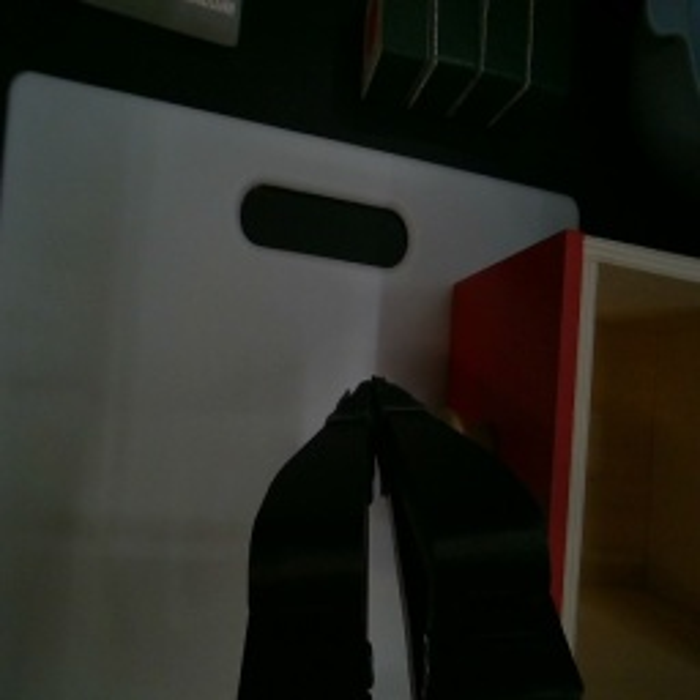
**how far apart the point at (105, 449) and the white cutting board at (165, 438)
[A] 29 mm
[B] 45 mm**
[A]

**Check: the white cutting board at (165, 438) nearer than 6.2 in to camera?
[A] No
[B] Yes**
[A]

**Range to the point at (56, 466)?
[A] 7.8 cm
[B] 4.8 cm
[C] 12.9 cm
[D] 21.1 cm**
[D]

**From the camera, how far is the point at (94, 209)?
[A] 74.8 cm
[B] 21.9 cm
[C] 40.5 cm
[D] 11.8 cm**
[B]

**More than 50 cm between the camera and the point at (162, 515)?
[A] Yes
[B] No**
[B]

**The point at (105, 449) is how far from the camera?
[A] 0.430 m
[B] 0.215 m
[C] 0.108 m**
[B]

